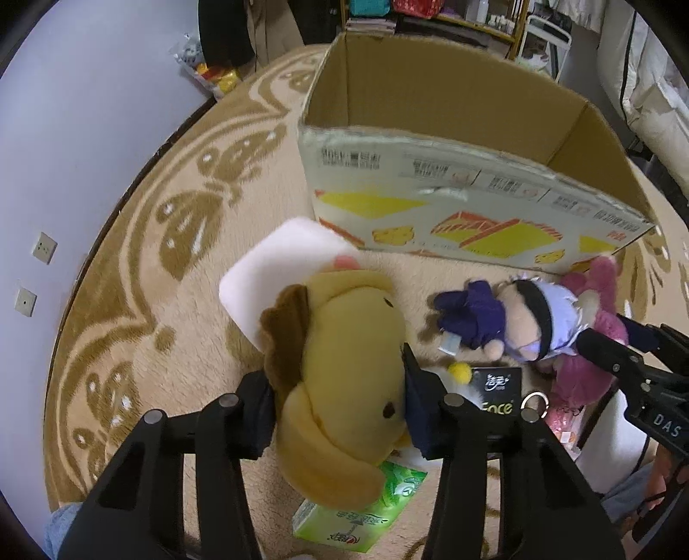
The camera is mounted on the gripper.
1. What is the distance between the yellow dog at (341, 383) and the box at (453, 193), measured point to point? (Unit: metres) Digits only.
0.102
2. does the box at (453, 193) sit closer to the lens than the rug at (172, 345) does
Yep
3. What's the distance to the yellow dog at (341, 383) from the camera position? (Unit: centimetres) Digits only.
8.6
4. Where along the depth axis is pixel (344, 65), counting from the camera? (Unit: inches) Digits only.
6.3
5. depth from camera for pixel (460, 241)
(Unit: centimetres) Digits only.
16.6
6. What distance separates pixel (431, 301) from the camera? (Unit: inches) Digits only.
7.2
